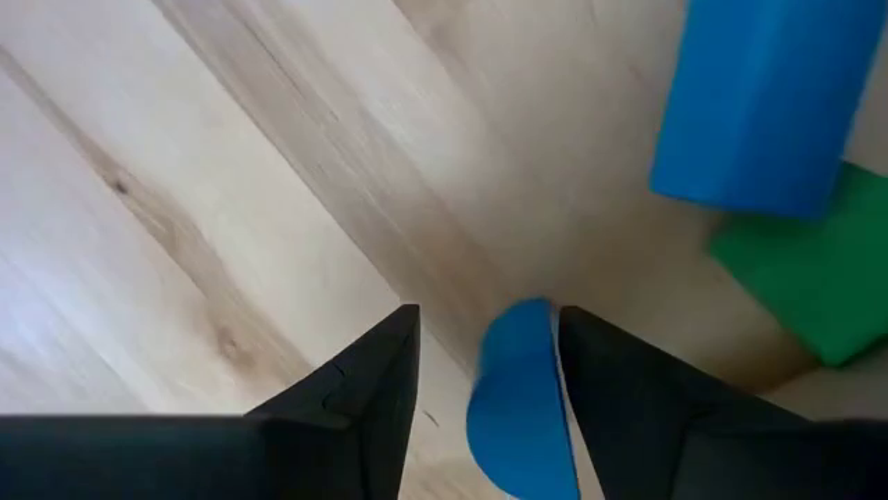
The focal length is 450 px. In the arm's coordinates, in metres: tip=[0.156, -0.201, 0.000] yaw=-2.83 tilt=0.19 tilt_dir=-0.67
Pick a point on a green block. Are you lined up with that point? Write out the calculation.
Green block: pixel (820, 279)
Going straight down, the gripper lands at: (489, 332)
Error right in the picture: about 0.066 m
Error up in the picture: about 0.016 m
Picture right, in the arm's axes = (cos(yaw), sin(yaw)) = (cos(-2.83), sin(-2.83)) = (-0.952, -0.307)
Picture up, in the arm's axes = (-sin(yaw), cos(yaw)) = (0.307, -0.952)
Move = error right * picture right + error up * picture up = 0.066 * (-0.952, -0.307) + 0.016 * (0.307, -0.952) = (-0.058, -0.035) m
Goal = tip + move = (0.156, -0.201) + (-0.058, -0.035) = (0.098, -0.236) m
Length of the move = sqrt((-0.058)^2 + (-0.035)^2) = 0.068 m
Lined up (within 0.02 m)? 0.068 >= 0.02, so no
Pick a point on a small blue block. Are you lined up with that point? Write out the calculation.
Small blue block: pixel (519, 402)
Going straight down, the gripper lands at: (489, 332)
Error right in the picture: about 0.007 m
Error up in the picture: about -0.010 m
Picture right, in the arm's axes = (cos(yaw), sin(yaw)) = (cos(-2.83), sin(-2.83)) = (-0.952, -0.307)
Picture up, in the arm's axes = (-sin(yaw), cos(yaw)) = (0.307, -0.952)
Move = error right * picture right + error up * picture up = 0.007 * (-0.952, -0.307) + (-0.010) * (0.307, -0.952) = (-0.010, 0.007) m
Goal = tip + move = (0.156, -0.201) + (-0.010, 0.007) = (0.146, -0.194) m
Length of the move = sqrt((-0.010)^2 + 0.007^2) = 0.012 m
Lined up (within 0.02 m)? 0.012 < 0.02, so yes
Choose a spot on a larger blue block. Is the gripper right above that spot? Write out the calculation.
Larger blue block: pixel (756, 97)
Going straight down, the gripper lands at: (489, 332)
Error right in the picture: about 0.046 m
Error up in the picture: about 0.050 m
Picture right, in the arm's axes = (cos(yaw), sin(yaw)) = (cos(-2.83), sin(-2.83)) = (-0.952, -0.307)
Picture up, in the arm's axes = (-sin(yaw), cos(yaw)) = (0.307, -0.952)
Move = error right * picture right + error up * picture up = 0.046 * (-0.952, -0.307) + 0.050 * (0.307, -0.952) = (-0.028, -0.062) m
Goal = tip + move = (0.156, -0.201) + (-0.028, -0.062) = (0.128, -0.263) m
Length of the move = sqrt((-0.028)^2 + (-0.062)^2) = 0.068 m
Lined up (within 0.02 m)? 0.068 >= 0.02, so no
